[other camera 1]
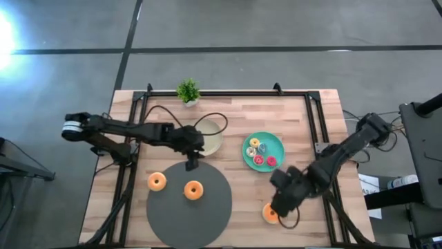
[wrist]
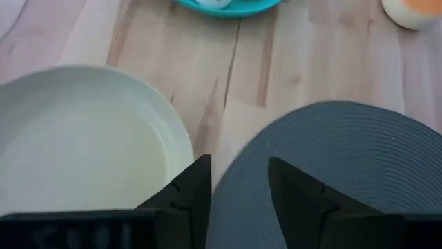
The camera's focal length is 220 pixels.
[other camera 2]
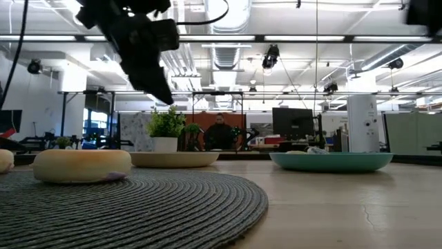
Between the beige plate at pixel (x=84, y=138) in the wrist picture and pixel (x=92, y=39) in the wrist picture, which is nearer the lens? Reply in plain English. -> It looks like the beige plate at pixel (x=84, y=138) in the wrist picture is nearer.
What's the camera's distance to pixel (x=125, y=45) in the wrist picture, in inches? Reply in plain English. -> Estimated at 9.6 in.
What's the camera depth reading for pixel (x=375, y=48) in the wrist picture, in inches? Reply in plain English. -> That's 11.9 in.
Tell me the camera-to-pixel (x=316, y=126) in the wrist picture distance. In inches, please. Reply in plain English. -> Estimated at 9.9 in.
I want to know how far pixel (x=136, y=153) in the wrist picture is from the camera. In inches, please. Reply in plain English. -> Pixel (x=136, y=153) in the wrist picture sits about 8.4 in away.
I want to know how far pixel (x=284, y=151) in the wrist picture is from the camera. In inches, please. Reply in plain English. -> It's 9.4 in away.
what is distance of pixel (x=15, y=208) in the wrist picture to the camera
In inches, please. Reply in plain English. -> Its depth is about 7.3 in.
